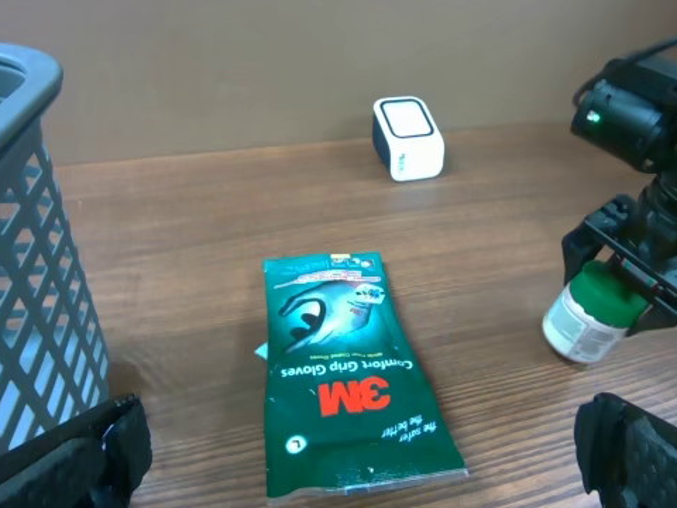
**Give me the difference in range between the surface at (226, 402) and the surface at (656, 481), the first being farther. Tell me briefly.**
By about 0.347 metres.

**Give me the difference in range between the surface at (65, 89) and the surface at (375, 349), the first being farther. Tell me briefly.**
By about 0.253 metres.

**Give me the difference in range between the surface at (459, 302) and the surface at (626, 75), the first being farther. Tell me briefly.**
By about 0.207 metres.

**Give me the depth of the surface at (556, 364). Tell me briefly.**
Depth: 0.446 metres.

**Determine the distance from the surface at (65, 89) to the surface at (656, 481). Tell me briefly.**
I'd say 0.775 metres.

